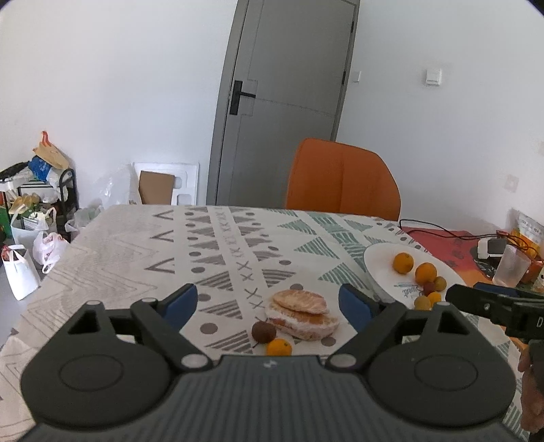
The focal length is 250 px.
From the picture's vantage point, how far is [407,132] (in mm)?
1106

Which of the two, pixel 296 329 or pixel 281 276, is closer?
pixel 296 329

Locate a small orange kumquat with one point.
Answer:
(279, 346)

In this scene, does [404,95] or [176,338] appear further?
[404,95]

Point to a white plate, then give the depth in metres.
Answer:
(381, 269), 0.385 metres

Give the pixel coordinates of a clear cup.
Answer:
[510,270]

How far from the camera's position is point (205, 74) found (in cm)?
136.1

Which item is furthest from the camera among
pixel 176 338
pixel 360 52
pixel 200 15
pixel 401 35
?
pixel 360 52

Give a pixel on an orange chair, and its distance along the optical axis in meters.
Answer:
(342,179), 0.886 meters

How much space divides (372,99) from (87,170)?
76.45 inches

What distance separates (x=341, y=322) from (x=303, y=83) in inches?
66.20

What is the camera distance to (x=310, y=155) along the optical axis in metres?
0.800

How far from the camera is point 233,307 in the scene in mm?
282

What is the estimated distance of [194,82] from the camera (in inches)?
53.76

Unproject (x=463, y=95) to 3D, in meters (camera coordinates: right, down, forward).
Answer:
(0.824, -0.570, 0.733)

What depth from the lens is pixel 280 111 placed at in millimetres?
1595

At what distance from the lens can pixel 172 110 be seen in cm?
141.3

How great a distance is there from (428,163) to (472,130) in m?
0.295

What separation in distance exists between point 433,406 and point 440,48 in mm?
1413

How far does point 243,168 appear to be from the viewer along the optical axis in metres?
1.704

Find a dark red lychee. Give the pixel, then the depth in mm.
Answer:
(262, 332), 240 mm

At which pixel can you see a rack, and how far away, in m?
(74, 191), 1.383 m

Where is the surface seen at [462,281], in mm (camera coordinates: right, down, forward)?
(331, 91, 339)
